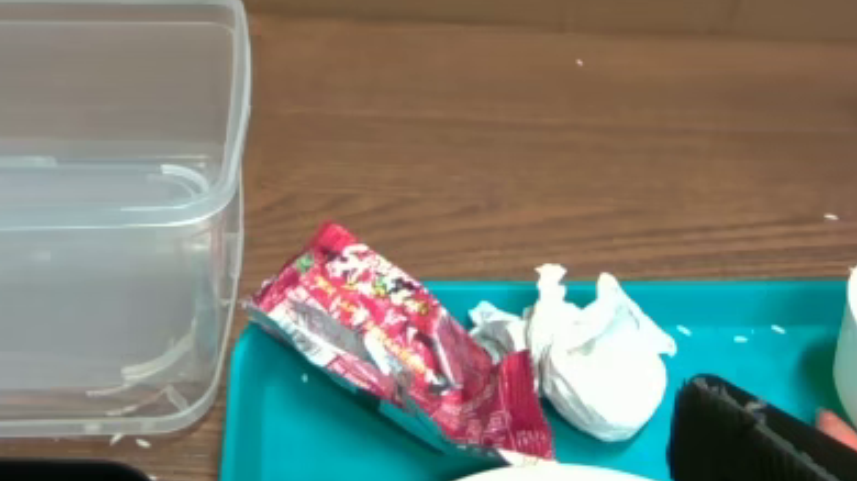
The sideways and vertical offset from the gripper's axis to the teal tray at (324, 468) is 0.3 cm left and 14.8 cm down.
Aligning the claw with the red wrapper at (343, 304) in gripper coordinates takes 0.4 cm right and 11.6 cm down.
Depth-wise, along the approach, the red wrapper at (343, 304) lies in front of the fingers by 16.8 cm.
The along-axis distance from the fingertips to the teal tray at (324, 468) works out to 11.3 cm.
